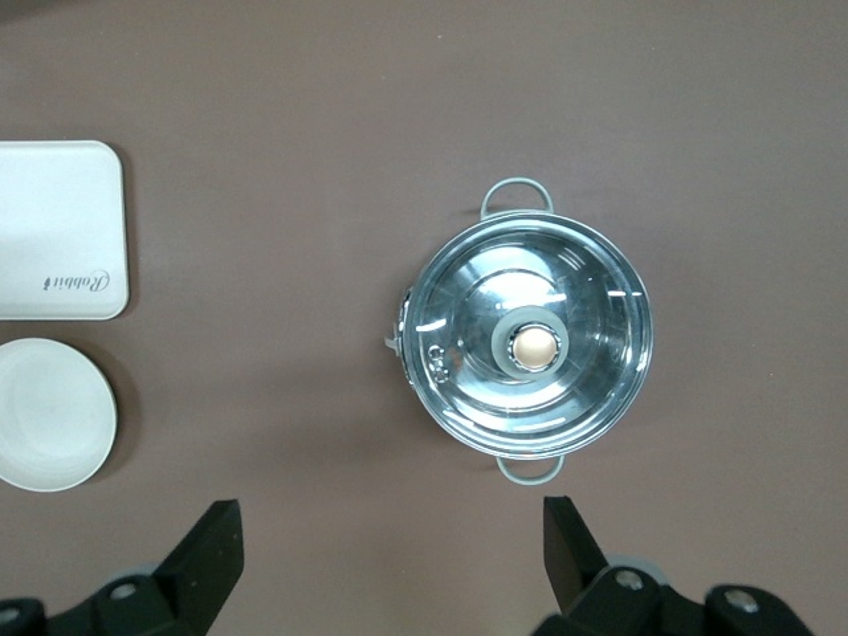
Prompt: Would someone who claims the plate located at (51, 414) lies right of the image centre be mistaken?
Response: yes

Prompt: To lose sight of the plate located at (51, 414) as quickly as possible by panning, which way should the camera go, right or left?
Response: right

